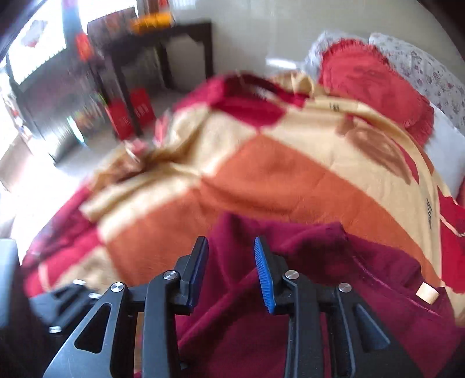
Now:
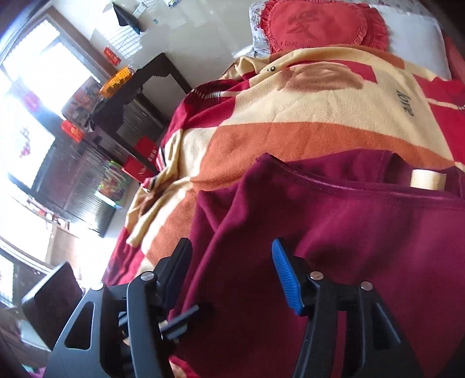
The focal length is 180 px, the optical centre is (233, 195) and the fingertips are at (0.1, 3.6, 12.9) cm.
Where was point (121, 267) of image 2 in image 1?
[63, 235]
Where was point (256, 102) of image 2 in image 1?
[311, 132]
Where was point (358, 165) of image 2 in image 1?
[396, 267]
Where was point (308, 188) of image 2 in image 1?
[352, 272]
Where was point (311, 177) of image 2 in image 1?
[362, 265]
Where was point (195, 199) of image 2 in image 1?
[199, 206]
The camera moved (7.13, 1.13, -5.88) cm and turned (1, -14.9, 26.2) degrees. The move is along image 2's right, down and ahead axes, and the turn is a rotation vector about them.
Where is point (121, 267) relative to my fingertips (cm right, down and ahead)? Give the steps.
Same point in image 1: (63, 235)
Lens distortion: too large to triangulate
Depth ~ 26.7 cm
Right of the camera ~ -20.7 cm
Down from the camera ~ 13.3 cm
From the fingertips = (right, down, depth) - fingertips = (-20.7, 13.3, 26.7) - (0.1, 3.6, 12.9) = (-20.8, 9.7, 13.8) cm
If I closed now, would that point be between the fingertips? no
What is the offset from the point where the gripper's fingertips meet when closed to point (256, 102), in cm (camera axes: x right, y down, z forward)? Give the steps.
Same point in image 1: (311, 132)
Lens distortion: noticeable, but triangulation still works here
Without the rotation = (311, 132) rotated by (-1, 14.9, -26.2) degrees = (329, 84)
Disparity in x = 329 - 256 = 73 px
Pixels from centre = 329 - 233 = 96 px
Depth = (focal length * move right - pixels from centre * move ahead) / disparity = (180 * 7.13 - 96 * (-5.88)) / 73 = (1283.4 - (-564.48)) / 73 = 1847.88 / 73 = 25.3 cm
Right of the camera ~ 3.7 cm
Down from the camera ~ -14.6 cm
From the fingertips = (right, down, depth) - fingertips = (3.7, -14.6, 25.3) - (0.1, 3.6, 12.9) = (3.6, -18.2, 12.4) cm
If I closed now, would that point be between the fingertips? no
